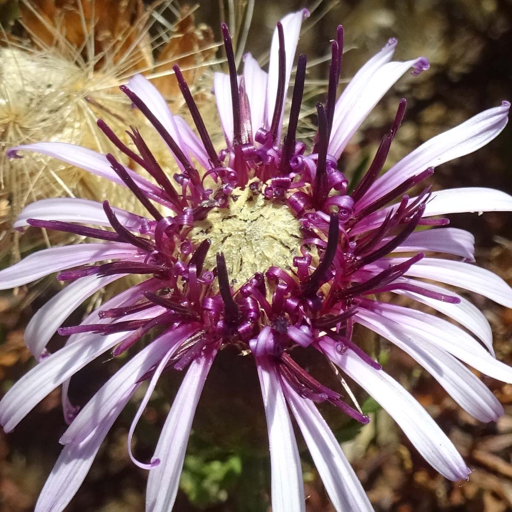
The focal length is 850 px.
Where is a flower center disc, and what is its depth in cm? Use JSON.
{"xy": [250, 234], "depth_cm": 6.4}
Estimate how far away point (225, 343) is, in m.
0.061
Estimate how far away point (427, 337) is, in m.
0.059
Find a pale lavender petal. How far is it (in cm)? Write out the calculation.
Pixel: (87, 162)
Endpoints: (12, 148), (165, 202)
Span in pixels = √((165 - 12)² + (202 - 148)²) = 162 px
Physical span ≈ 1.3 cm
Distance = focal length × physical span / span in pixels = 850 × 1.3 / 162 = 6.8 cm
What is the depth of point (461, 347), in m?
0.058
